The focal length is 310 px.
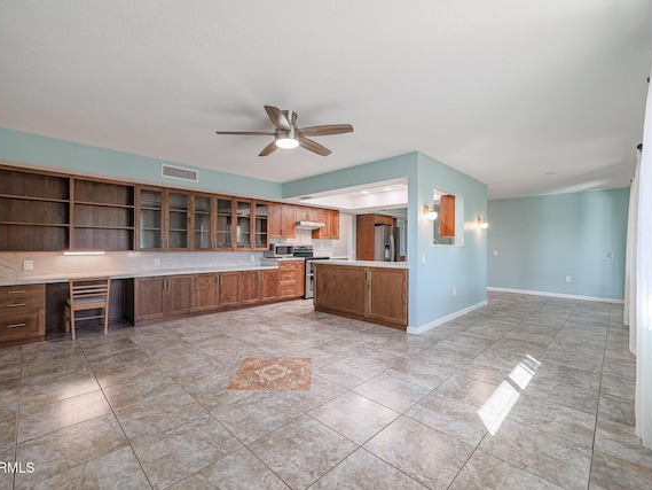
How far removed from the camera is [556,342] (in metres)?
4.00

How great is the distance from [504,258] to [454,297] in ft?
13.2

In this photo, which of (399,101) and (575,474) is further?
(399,101)

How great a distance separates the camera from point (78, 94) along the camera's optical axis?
8.70 ft

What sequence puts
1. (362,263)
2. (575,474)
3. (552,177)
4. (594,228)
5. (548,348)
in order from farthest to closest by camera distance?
(594,228) → (552,177) → (362,263) → (548,348) → (575,474)

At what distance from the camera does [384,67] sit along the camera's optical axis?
89.3 inches

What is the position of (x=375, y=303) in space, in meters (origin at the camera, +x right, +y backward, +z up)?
(0.75, -4.74, -0.90)

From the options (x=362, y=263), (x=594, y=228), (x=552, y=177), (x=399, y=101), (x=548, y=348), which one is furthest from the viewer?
(x=594, y=228)

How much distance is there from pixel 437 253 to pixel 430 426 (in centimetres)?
303

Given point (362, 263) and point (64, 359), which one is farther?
point (362, 263)

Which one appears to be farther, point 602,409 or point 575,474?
point 602,409

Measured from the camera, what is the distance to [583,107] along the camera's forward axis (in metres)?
2.96

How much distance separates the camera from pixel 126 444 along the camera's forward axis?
1.84 meters

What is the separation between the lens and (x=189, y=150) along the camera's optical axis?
427cm

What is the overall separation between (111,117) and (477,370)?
4.51 metres

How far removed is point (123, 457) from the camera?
5.68 ft

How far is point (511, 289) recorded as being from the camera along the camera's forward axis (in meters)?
8.16

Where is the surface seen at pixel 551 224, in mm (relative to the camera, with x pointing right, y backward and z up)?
(5455, -7565, 500)

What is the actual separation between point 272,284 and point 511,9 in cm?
550

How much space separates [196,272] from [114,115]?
2.73 meters

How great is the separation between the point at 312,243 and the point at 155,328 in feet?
14.1

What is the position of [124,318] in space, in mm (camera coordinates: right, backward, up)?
(-3264, -4881, -1185)

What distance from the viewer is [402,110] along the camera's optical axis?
299cm
